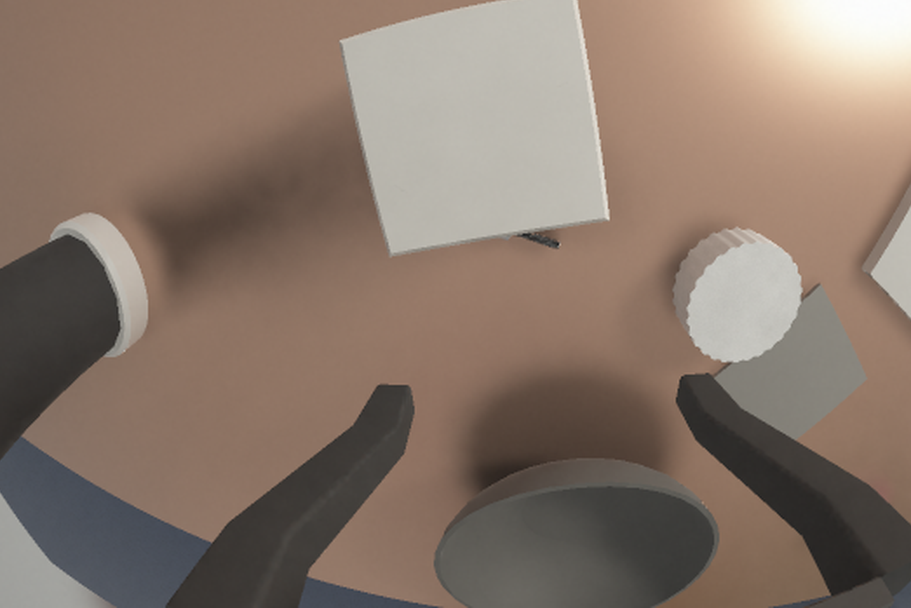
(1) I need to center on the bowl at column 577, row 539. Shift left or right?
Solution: Right
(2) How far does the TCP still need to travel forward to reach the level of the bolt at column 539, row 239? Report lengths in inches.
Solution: 3.4 inches
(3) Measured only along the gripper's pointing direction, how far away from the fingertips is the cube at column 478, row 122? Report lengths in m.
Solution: 0.028 meters
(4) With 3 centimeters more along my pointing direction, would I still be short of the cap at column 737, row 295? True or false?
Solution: True
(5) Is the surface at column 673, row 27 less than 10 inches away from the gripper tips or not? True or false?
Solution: True
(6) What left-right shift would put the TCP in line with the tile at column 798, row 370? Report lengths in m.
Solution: Right 0.151 meters
